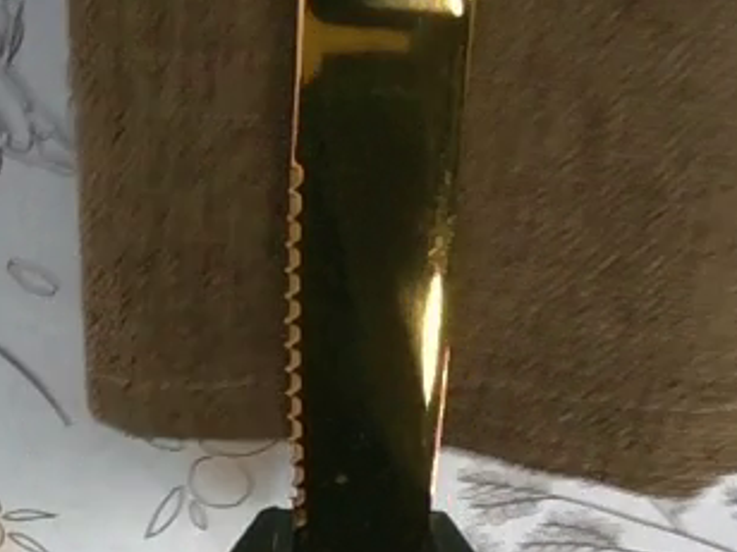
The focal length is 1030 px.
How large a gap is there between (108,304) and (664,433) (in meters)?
0.073

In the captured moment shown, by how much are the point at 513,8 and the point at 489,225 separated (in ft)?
0.078

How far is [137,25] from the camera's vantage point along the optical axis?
0.121 metres

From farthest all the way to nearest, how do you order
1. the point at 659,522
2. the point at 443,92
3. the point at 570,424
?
the point at 659,522, the point at 570,424, the point at 443,92

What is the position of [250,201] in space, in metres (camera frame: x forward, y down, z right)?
(0.125, -0.009, -0.014)

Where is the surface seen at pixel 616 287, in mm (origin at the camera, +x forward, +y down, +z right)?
(120, 2, 29)

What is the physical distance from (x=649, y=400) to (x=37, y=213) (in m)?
0.080

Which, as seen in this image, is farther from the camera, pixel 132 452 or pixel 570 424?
pixel 132 452

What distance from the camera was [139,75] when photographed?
0.405 ft

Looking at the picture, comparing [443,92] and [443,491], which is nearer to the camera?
[443,92]

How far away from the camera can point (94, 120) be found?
0.127m

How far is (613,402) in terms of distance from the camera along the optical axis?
125 millimetres

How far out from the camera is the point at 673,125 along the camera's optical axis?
0.114 m

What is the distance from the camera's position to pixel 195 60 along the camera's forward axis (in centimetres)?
11.8

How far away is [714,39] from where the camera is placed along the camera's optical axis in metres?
0.112

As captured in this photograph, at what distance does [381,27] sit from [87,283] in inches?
2.27

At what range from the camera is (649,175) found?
0.381ft
